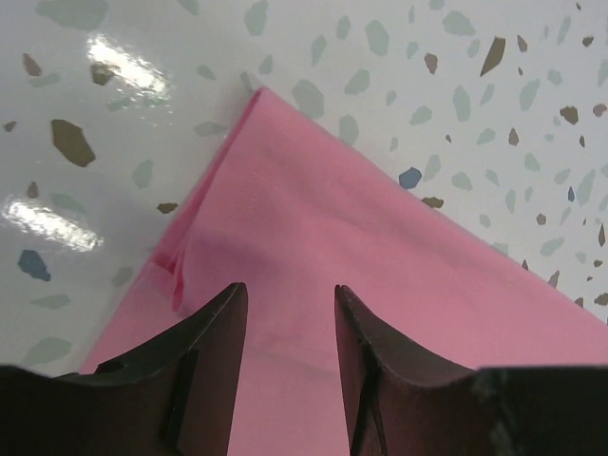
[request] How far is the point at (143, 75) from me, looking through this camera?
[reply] around 16.0 centimeters
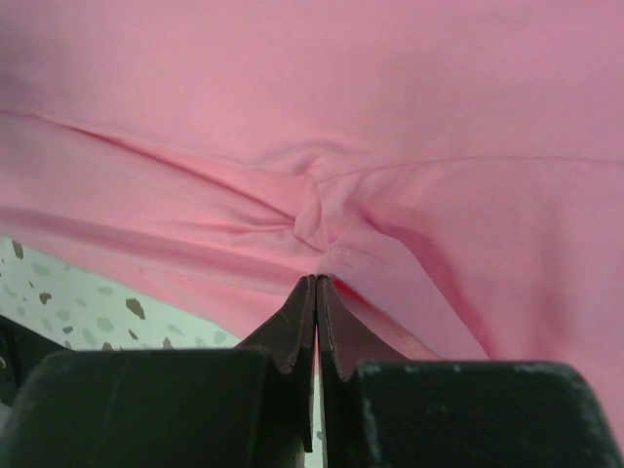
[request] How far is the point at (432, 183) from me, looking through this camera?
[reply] around 17.2 centimeters
